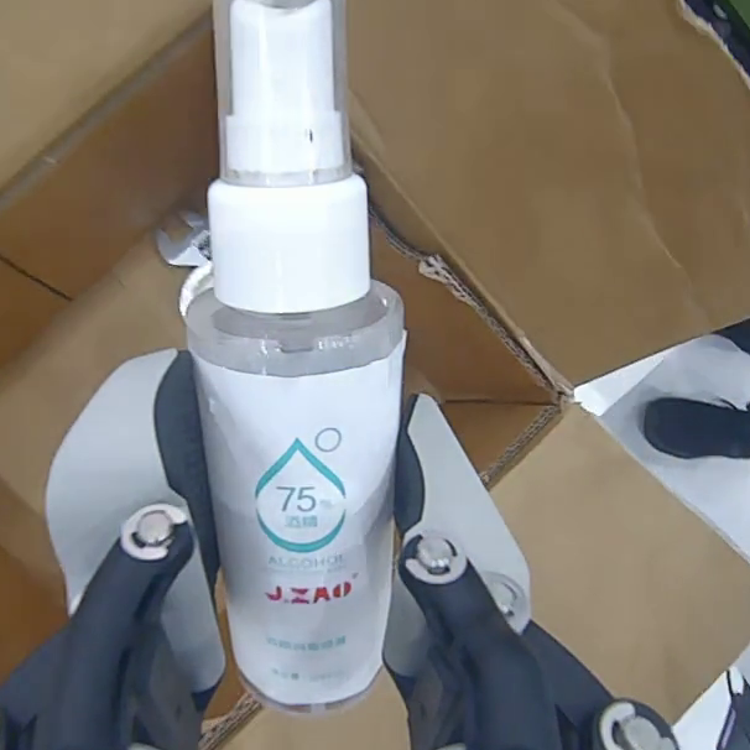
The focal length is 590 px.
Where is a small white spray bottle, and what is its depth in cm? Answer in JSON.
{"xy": [296, 344], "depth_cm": 10.0}
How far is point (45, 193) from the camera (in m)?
0.275
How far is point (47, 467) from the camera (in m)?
0.401
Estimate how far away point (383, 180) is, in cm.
27.3
